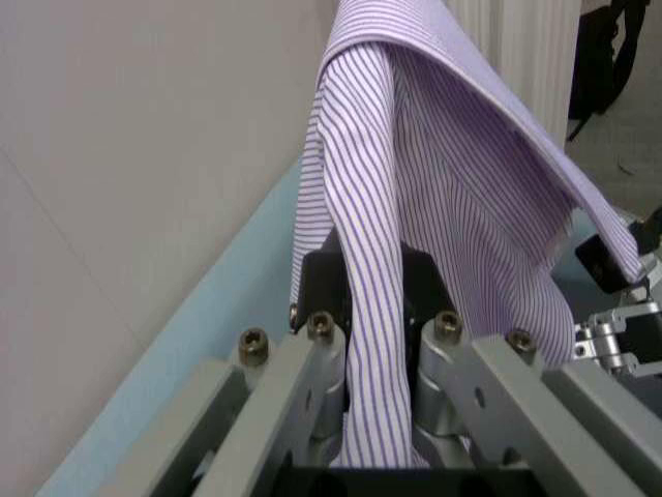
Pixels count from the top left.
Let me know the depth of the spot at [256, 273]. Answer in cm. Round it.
Close to 65 cm.
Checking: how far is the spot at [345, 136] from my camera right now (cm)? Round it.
12 cm, roughly.
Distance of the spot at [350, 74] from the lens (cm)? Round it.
Somewhere near 13 cm.
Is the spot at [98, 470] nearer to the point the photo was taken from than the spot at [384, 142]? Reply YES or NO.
NO
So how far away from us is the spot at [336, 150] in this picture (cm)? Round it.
Approximately 12 cm.
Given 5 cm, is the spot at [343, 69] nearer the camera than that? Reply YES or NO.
NO
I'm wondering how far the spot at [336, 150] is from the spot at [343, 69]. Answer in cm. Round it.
3 cm or so.
